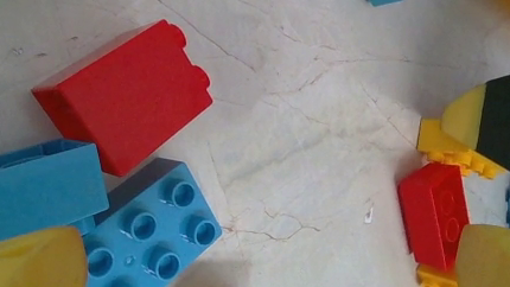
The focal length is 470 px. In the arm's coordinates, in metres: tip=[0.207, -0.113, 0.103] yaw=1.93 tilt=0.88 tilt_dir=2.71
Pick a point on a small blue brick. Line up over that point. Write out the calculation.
Small blue brick: at (158, 227)
Spot straight below the gripper: (126, 210)
Offset right in the image ≈ 0.011 m
Offset up in the image ≈ -0.006 m
Image right, in the arm's axes = (cos(yaw), sin(yaw)) = (cos(1.93), sin(1.93)) = (-0.352, 0.936)
Image up, in the arm's axes = (-sin(yaw), cos(yaw)) = (-0.936, -0.352)
Move = offset right × image right + offset up × image up = 0.011 × (-0.352, 0.936) + (-0.006) × (-0.936, -0.352) = (0.002, 0.012) m
Target = tip + move = (0.207, -0.113) + (0.002, 0.012) = (0.209, -0.101) m
Distance to move = √(0.002² + 0.012²) = 0.012 m
Lined up to begin with (within 0.02 m)? 0.012 < 0.02, so yes
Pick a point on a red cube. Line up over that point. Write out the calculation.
Red cube: at (128, 96)
Spot straight below the gripper: (126, 210)
Offset right in the image ≈ -0.005 m
Offset up in the image ≈ 0.034 m
Image right, in the arm's axes = (cos(yaw), sin(yaw)) = (cos(1.93), sin(1.93)) = (-0.352, 0.936)
Image up, in the arm's axes = (-sin(yaw), cos(yaw)) = (-0.936, -0.352)
Move = offset right × image right + offset up × image up = -0.005 × (-0.352, 0.936) + 0.034 × (-0.936, -0.352) = (-0.030, -0.017) m
Target = tip + move = (0.207, -0.113) + (-0.030, -0.017) = (0.177, -0.130) m
Distance to move = √((-0.030)² + (-0.017)²) = 0.034 m
Lined up to begin with (within 0.02 m)? 0.034 ≥ 0.02, so no
